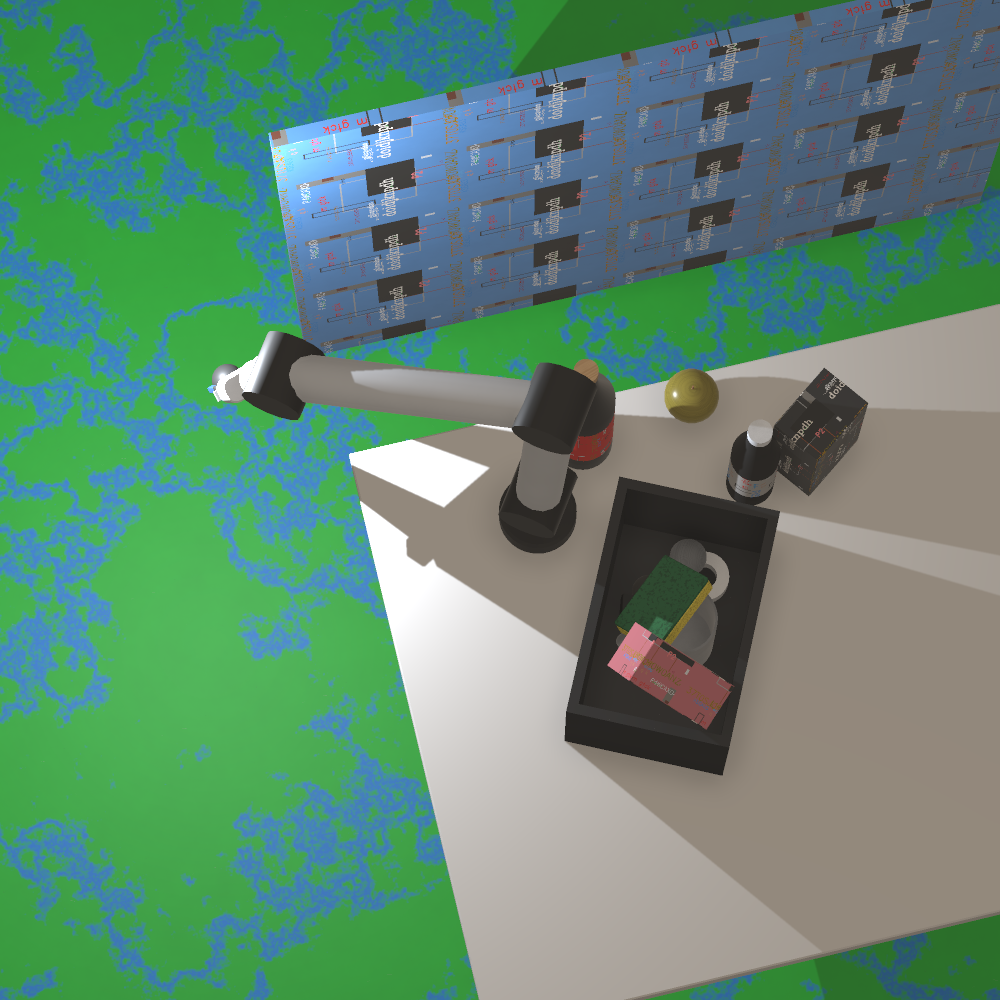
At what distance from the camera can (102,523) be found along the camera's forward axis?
19.156 feet

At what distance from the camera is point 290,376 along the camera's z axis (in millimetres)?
4789

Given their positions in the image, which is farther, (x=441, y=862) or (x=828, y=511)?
(x=441, y=862)

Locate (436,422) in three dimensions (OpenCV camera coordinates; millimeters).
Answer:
(-91, -111, 5877)

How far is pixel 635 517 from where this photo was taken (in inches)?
200.75

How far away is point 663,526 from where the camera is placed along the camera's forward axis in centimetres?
511.0

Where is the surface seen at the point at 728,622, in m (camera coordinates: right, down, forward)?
(0.285, 0.153, 5.107)

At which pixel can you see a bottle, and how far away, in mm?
(753,464), 4997 mm

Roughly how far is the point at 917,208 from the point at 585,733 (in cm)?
125.7

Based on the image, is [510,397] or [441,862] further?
[441,862]

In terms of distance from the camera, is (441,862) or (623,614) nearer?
(623,614)

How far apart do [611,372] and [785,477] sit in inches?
30.70

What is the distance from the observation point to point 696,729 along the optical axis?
5071mm

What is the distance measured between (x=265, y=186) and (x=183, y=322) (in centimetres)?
23.8

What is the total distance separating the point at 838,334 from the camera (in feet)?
19.39

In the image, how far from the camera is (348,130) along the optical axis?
506.6 cm

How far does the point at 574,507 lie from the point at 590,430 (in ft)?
0.51

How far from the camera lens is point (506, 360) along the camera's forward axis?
5.90 m

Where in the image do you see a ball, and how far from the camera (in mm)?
(689,554), 5061 mm
